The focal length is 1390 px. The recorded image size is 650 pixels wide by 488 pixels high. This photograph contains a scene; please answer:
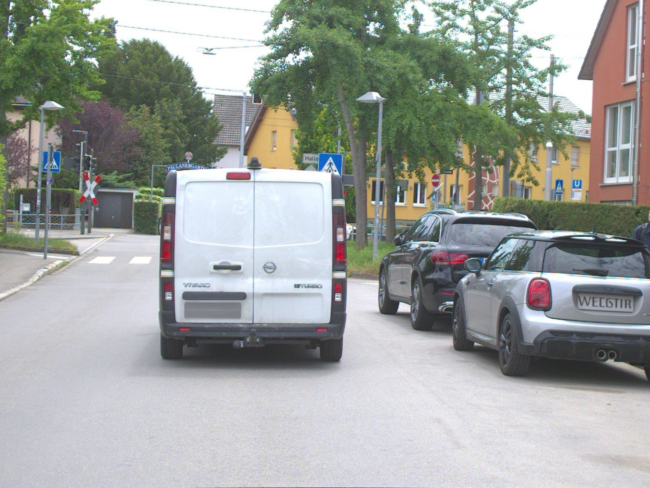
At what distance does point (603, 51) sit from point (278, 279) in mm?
29085

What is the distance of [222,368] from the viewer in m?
13.4

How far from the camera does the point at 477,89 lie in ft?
147

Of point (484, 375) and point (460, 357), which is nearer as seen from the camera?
point (484, 375)

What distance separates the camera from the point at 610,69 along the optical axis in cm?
4036

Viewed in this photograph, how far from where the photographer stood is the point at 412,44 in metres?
42.3

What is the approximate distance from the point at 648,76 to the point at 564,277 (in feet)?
84.4

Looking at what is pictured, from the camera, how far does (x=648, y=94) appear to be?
37397 mm

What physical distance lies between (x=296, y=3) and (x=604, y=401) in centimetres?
2420

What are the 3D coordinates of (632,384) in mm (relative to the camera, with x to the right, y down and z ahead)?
(2993, 1361, 13588)

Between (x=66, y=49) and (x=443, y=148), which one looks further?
(x=443, y=148)

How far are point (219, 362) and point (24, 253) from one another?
22.4 m

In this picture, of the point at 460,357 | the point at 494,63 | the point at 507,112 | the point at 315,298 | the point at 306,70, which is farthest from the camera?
the point at 507,112

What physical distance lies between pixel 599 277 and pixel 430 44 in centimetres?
2963

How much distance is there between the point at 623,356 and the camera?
1315cm

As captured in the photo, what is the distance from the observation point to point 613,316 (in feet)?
43.0

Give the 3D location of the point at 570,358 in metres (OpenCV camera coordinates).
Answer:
(2.31, 1.06, 13.08)

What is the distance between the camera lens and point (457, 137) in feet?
136

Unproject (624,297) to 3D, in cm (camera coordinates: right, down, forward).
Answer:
(283, 51, 1324)

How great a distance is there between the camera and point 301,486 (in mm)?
7812

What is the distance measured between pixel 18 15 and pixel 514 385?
3236 centimetres

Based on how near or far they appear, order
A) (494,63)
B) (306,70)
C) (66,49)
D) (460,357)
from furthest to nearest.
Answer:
(494,63) → (66,49) → (306,70) → (460,357)

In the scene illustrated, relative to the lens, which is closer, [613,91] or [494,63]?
[613,91]
